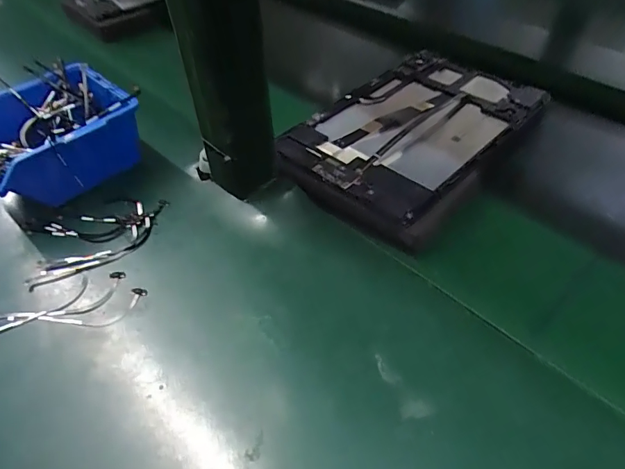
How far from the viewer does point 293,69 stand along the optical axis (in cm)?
101.3

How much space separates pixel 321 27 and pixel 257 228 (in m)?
0.620

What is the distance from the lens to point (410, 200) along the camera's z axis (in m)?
0.331

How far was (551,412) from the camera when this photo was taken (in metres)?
0.235

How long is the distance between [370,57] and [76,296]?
0.913 metres

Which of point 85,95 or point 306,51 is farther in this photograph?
point 306,51

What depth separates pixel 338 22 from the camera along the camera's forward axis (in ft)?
2.678

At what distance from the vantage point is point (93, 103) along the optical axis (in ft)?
1.336

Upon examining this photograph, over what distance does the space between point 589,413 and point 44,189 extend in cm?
40.3

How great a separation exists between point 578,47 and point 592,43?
2.3 centimetres

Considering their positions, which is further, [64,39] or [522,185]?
[64,39]

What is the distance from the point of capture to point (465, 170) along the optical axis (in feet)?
1.157

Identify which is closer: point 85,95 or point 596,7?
point 85,95

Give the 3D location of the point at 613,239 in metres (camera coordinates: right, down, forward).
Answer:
(0.228, 0.004, 0.330)

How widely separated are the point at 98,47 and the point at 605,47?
0.853 metres

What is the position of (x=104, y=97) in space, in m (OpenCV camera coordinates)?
(-0.194, -0.128, 0.407)

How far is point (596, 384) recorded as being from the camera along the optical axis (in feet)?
0.817

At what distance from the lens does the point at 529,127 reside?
0.399 metres

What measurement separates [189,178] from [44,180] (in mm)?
111

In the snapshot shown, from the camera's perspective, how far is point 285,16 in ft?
2.325

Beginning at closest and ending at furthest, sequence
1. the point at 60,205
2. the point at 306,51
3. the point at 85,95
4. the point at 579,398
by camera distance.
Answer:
the point at 579,398
the point at 60,205
the point at 85,95
the point at 306,51

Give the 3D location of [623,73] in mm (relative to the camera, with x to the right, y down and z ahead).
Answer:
(582, -302, 813)

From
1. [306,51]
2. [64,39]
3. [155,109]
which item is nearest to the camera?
[155,109]
